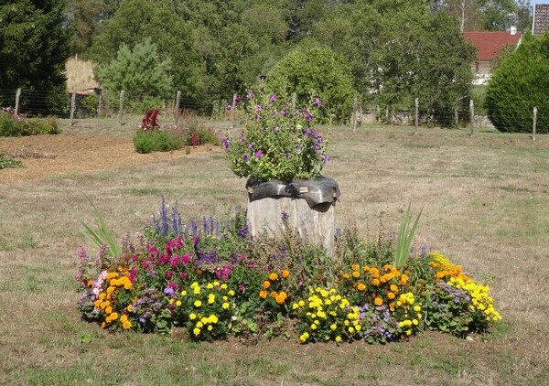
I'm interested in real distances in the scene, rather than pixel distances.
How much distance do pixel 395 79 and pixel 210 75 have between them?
11.7 meters

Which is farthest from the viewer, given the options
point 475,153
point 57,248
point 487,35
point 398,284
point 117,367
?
point 487,35

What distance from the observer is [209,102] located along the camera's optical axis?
4331 cm

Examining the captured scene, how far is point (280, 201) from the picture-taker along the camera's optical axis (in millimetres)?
6312

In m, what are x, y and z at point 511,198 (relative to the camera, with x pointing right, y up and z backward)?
(4.50, -0.11, -14.02)

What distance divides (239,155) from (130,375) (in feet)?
8.35

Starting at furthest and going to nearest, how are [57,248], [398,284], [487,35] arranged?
[487,35] > [57,248] > [398,284]

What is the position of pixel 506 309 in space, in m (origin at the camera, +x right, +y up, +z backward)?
(2.08, -1.05, -6.63)

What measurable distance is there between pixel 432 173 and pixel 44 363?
1437 cm

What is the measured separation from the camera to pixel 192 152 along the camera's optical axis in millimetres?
20594

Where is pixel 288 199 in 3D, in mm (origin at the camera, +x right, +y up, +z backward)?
(121, -58, -6289)

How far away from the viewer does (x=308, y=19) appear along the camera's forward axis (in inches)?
2852

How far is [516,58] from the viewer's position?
108 feet

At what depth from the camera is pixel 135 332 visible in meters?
5.62

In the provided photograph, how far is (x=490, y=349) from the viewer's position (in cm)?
549

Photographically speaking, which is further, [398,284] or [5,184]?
[5,184]

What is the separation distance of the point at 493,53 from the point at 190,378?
63.3 m

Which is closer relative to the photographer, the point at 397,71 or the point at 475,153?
the point at 475,153

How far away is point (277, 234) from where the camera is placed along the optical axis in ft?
20.5

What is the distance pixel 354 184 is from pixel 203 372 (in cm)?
1104

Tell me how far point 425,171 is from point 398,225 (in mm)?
8159

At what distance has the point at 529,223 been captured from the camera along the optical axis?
450 inches

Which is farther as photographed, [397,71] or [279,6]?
[279,6]
